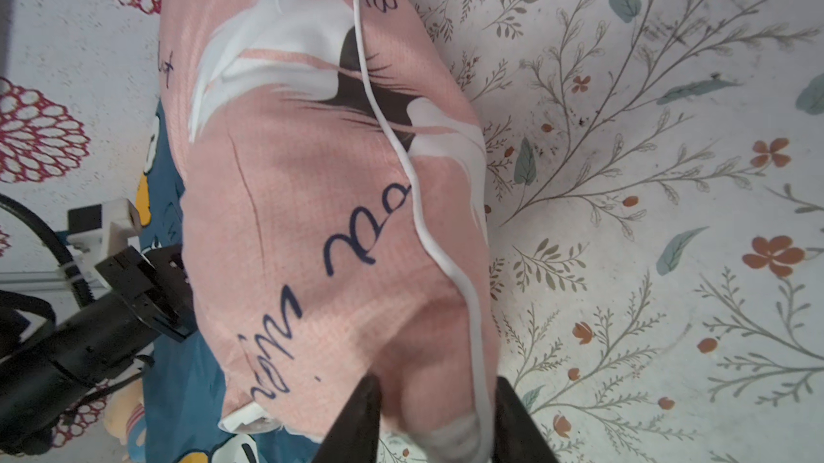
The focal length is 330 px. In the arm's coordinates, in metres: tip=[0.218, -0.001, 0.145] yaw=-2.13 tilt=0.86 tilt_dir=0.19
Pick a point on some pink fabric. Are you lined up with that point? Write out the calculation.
Pink fabric: pixel (289, 160)
Going straight down, the gripper lands at: (435, 397)
Error right in the picture ~ -0.048 m
Error up in the picture ~ 0.069 m
Picture right, in the arm's axes = (cos(yaw), sin(yaw)) = (cos(-2.13), sin(-2.13)) = (-0.531, -0.848)
Picture up, in the arm's axes = (-sin(yaw), cos(yaw)) = (0.848, -0.531)
Move = error right * picture right + error up * picture up = -0.048 * (-0.531, -0.848) + 0.069 * (0.848, -0.531) = (0.084, 0.004) m
Goal = tip + move = (0.218, -0.001) + (0.084, 0.004) = (0.302, 0.003) m
Distance to move = sqrt(0.084**2 + 0.004**2) = 0.084 m
Lined up (within 0.02 m)? 0.084 >= 0.02, so no
